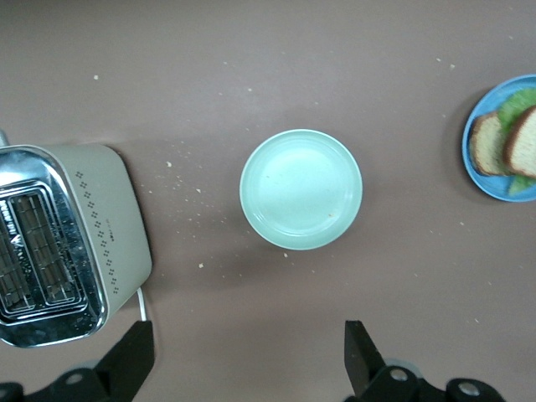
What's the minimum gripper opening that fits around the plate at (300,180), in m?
0.198 m.

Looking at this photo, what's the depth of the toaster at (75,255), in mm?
384 mm.

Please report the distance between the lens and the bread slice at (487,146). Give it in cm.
52.1 cm.

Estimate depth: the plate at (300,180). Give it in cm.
54.4 cm.

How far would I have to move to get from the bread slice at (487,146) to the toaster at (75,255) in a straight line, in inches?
24.3 in.

